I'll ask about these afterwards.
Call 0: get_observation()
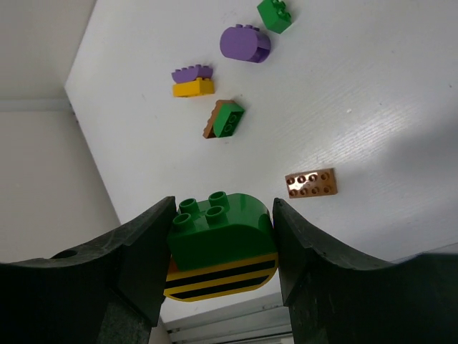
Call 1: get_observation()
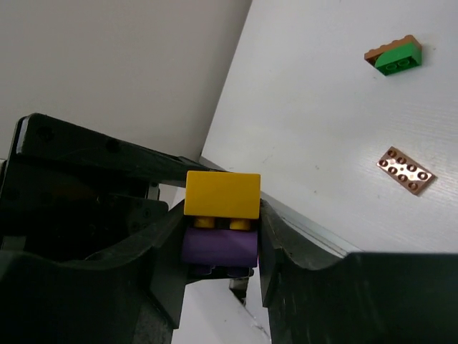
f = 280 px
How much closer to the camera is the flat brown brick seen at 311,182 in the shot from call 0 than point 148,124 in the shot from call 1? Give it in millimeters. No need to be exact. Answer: 404
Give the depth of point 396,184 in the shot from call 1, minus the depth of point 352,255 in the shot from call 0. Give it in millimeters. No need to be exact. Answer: 287
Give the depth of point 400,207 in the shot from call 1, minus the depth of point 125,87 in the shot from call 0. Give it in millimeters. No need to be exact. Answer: -245
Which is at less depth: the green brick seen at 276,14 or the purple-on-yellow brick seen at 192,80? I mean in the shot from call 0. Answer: green brick
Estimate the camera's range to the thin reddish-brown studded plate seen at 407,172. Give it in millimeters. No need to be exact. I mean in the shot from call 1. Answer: 350
